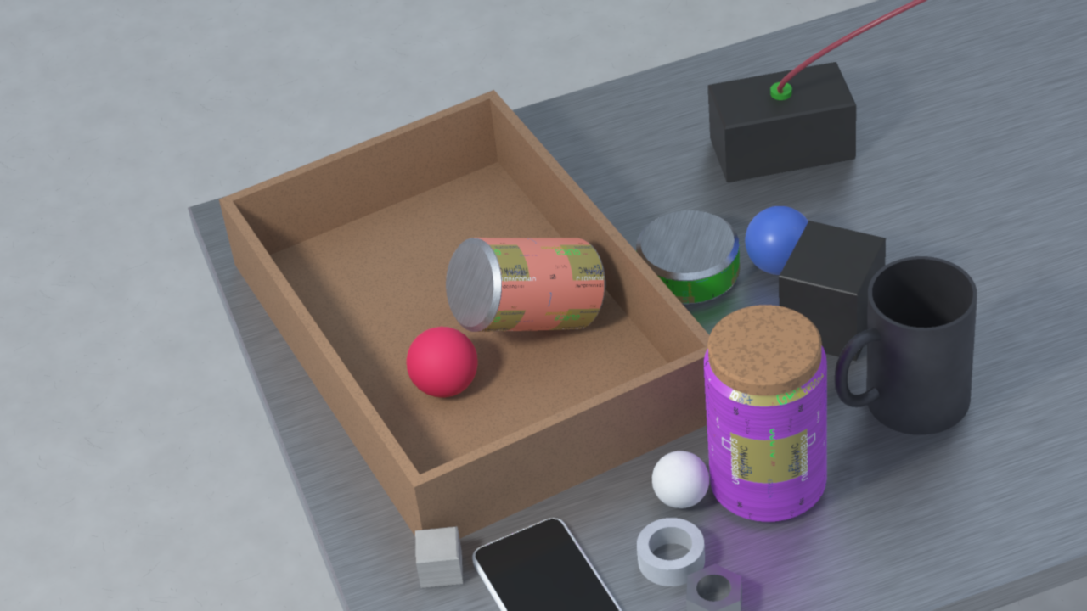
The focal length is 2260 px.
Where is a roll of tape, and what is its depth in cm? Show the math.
Position in the image: (669, 535)
Endpoints: (637, 552), (704, 552)
Apparent span = 704 - 637 = 67 px
Real span ~ 4.9 cm
Depth = focal length * real span / apparent span = 2260 * 4.9 / 67 = 165.3 cm
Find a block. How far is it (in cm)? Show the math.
Position in the image: (438, 557)
Endpoints: (436, 528), (441, 585)
Apparent span = sqrt((441 - 436)**2 + (585 - 528)**2) = 57 px
Real span ~ 4.2 cm
Depth = focal length * real span / apparent span = 2260 * 4.2 / 57 = 166.5 cm
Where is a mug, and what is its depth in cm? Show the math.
Position in the image: (913, 359)
Endpoints: (899, 431), (911, 257)
Apparent span = sqrt((911 - 899)**2 + (431 - 257)**2) = 174 px
Real span ~ 13.4 cm
Depth = focal length * real span / apparent span = 2260 * 13.4 / 174 = 174.0 cm
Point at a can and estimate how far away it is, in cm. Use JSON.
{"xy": [691, 254], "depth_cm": 185.0}
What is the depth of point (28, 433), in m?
2.684
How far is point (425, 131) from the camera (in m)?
1.944
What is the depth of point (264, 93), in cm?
312.0
